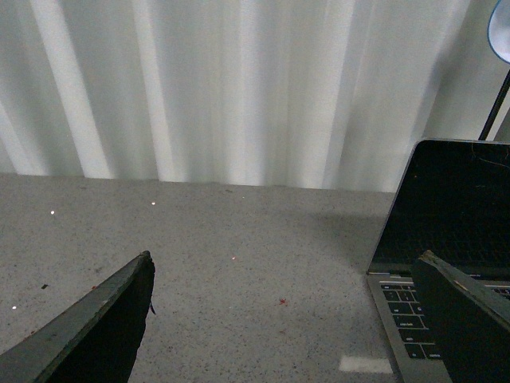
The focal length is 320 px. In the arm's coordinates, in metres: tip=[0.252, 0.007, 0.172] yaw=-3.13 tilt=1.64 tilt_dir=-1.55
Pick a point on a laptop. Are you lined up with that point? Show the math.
Laptop: pixel (447, 231)
Spot straight below the gripper: below the image
Offset right in the image ≈ 0.230 m
Offset up in the image ≈ 0.245 m
Image right, in the arm's axes = (cos(yaw), sin(yaw)) = (cos(-3.13), sin(-3.13)) = (-1.000, -0.012)
Image up, in the arm's axes = (-sin(yaw), cos(yaw)) = (0.012, -1.000)
Move = offset right × image right + offset up × image up = 0.230 × (-1.000, -0.012) + 0.245 × (0.012, -1.000) = (-0.227, -0.248) m
Target = tip + move = (0.252, 0.007) + (-0.227, -0.248) = (0.025, -0.241) m
Length of the move = √((-0.227)² + (-0.248)²) = 0.336 m
Lined up (within 0.02 m)? 0.336 ≥ 0.02, so no
